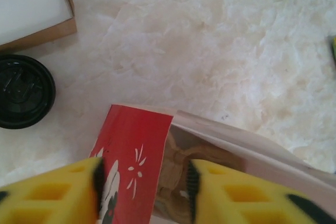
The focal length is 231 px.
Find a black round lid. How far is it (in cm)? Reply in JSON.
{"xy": [13, 91], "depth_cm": 28.3}
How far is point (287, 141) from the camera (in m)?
0.399
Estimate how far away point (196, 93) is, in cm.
36.4
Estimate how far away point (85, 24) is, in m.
0.330
